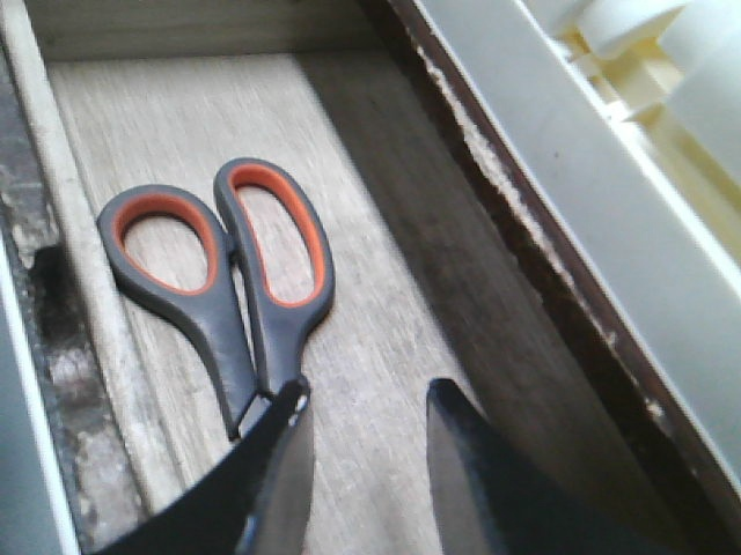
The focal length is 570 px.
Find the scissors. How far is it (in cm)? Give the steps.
Position in the image: (225, 271)
Edge pixels: (174, 188), (299, 360)
Size in pixels = sqrt((299 - 174)**2 + (360 - 188)**2) = 213 px
Actual size ~ 7.7 cm
Depth = focal length * actual size / size in pixels = 570 * 7.7 / 213 = 20.6 cm
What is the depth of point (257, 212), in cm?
22.2
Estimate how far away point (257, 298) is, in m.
0.191
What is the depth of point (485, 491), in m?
0.075
